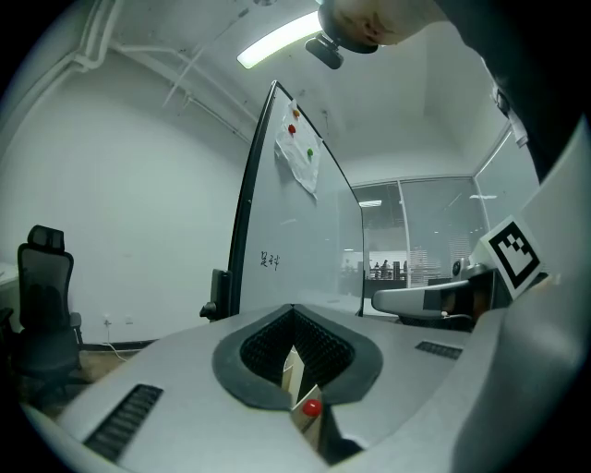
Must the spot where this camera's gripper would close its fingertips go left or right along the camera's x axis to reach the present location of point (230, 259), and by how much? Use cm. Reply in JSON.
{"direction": "left", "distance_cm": 10.0}

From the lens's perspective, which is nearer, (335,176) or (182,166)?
(335,176)

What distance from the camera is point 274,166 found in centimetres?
28.0

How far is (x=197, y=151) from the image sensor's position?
5.203 ft

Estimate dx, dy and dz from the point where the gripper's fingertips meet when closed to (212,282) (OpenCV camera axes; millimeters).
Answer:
(-123, 10, 69)

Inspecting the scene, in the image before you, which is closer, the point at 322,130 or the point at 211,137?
the point at 211,137

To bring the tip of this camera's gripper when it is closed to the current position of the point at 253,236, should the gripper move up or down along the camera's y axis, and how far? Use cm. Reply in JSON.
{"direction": "up", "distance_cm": 5.7}

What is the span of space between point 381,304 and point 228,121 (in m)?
2.85

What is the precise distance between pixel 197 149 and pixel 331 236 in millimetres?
2265

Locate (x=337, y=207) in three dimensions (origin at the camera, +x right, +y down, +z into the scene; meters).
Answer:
(0.204, -0.140, 0.613)

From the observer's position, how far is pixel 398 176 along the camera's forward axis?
5.394ft

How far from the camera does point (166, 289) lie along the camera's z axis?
1.25 meters

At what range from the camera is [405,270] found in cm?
150.8

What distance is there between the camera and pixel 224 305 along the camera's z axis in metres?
0.17

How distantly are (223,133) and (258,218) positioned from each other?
265.3 cm

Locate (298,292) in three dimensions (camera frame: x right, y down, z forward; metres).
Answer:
(0.014, 0.132, 0.323)

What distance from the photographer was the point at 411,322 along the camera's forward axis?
0.364 ft

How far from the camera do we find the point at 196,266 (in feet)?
5.16

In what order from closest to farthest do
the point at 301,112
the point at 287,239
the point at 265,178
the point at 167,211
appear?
the point at 265,178 → the point at 287,239 → the point at 301,112 → the point at 167,211

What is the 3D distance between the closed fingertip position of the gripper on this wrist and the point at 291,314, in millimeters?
17

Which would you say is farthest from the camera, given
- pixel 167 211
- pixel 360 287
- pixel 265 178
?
pixel 167 211

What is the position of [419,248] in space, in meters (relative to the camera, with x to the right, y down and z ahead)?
(1.652, 0.131, 1.447)

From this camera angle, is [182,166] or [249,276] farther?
[182,166]

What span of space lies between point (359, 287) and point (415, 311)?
1.03 metres

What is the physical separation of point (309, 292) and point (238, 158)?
256.5 cm

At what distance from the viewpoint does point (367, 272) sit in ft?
5.81

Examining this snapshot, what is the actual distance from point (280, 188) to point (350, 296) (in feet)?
2.40
